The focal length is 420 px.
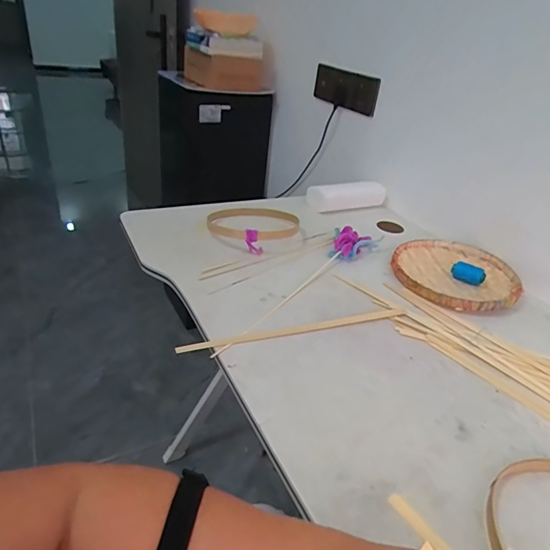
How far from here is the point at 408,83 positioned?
94.0cm

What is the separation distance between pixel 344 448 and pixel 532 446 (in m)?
0.209

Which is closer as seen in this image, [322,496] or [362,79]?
[322,496]

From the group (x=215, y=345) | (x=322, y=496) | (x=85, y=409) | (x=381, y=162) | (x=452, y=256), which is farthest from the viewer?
(x=85, y=409)

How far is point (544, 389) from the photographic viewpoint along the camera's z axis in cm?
52.8

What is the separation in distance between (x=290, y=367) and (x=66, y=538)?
28.5 centimetres

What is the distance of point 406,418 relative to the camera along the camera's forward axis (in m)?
0.462

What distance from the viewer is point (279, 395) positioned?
47.3cm

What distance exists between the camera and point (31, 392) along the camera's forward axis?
1338mm

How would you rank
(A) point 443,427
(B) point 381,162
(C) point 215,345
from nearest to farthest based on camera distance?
(A) point 443,427
(C) point 215,345
(B) point 381,162

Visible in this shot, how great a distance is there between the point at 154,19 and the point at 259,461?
229.0cm

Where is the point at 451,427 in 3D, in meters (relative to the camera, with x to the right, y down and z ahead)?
(0.195, 0.169, 0.464)

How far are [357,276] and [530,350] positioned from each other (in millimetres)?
276

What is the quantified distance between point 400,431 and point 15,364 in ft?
4.843

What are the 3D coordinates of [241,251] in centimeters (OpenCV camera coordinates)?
(-5.7, -4.1, 72.9)

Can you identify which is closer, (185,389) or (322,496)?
(322,496)

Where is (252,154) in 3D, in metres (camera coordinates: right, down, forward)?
(-0.082, -0.439, 1.529)

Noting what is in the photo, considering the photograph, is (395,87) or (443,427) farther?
(395,87)

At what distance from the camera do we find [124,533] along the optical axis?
0.923 ft

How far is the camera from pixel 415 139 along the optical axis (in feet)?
3.251

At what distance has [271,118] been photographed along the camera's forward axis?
1418 millimetres

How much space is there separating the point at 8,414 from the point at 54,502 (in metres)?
1.265

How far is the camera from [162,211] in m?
0.833
